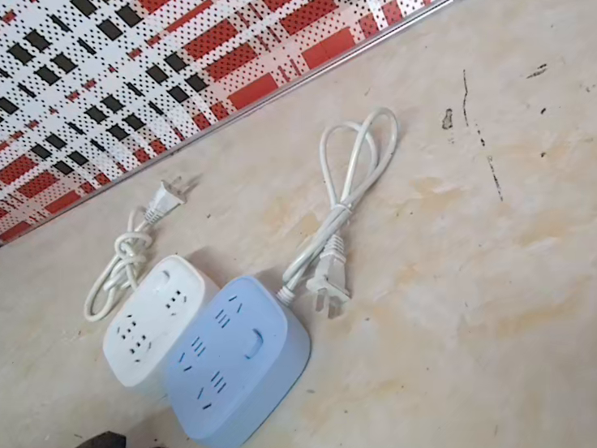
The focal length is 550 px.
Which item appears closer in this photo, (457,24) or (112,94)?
(457,24)

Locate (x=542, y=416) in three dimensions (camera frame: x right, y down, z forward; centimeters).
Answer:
(12.4, 9.1, 25.8)

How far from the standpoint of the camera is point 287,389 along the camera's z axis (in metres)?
0.37

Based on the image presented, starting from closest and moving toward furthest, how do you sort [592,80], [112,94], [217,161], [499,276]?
[499,276] → [592,80] → [217,161] → [112,94]

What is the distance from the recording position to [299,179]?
0.51 m

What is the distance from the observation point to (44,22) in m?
0.66

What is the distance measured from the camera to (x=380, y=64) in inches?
20.81

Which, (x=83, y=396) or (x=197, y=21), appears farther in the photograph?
(x=197, y=21)

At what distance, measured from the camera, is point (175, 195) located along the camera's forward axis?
0.60 metres

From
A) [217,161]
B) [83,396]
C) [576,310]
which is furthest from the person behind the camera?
[217,161]

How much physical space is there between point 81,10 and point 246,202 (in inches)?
11.41

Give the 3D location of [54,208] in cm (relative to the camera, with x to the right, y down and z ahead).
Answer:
(-35.7, -2.1, 89.1)

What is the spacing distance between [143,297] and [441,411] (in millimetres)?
296

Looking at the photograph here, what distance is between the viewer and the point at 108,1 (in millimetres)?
631

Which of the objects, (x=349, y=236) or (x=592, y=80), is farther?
(x=349, y=236)

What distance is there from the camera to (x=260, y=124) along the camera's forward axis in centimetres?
60.9

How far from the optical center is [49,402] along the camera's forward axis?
562 millimetres

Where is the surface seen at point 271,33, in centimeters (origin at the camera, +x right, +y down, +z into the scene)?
(-2.6, -20.5, 64.0)

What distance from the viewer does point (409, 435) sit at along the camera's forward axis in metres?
0.30

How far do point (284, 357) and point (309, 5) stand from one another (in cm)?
39.6

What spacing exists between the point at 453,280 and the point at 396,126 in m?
0.16

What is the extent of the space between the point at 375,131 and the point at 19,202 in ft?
2.06
